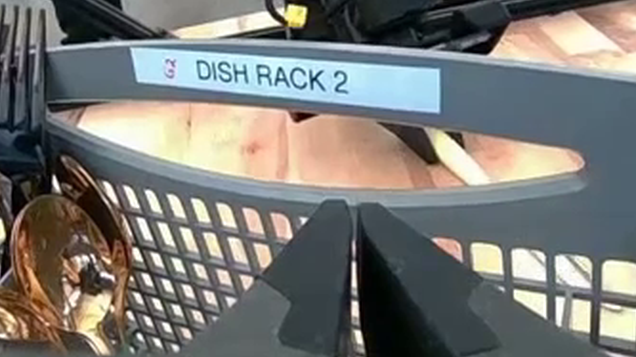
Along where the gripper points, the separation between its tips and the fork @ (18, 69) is 0.116 m.
